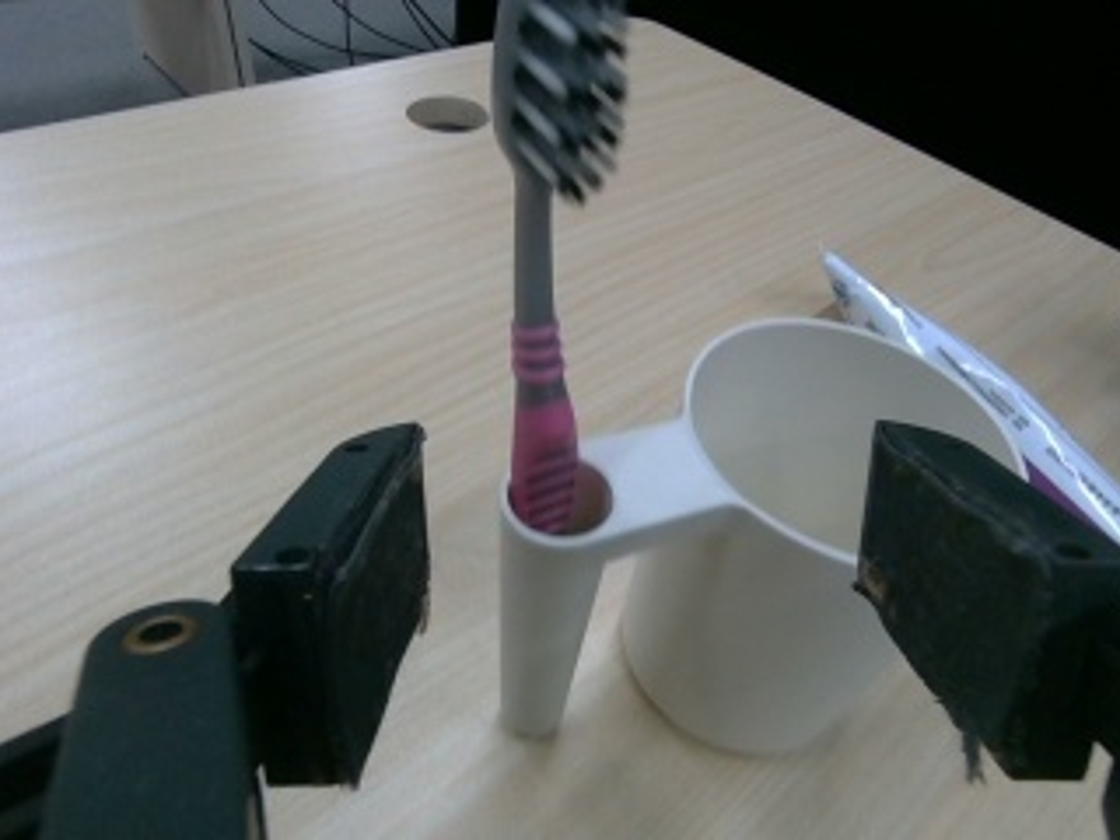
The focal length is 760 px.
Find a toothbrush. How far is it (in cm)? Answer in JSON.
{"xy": [558, 36], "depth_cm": 8.6}
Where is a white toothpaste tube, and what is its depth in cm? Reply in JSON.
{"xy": [1065, 474], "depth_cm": 26.8}
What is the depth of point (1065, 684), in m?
0.069
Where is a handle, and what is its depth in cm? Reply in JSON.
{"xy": [666, 495], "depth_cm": 14.5}
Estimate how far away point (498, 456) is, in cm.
27.4
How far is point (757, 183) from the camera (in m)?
0.456
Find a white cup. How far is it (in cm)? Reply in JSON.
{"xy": [726, 488], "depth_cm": 14.8}
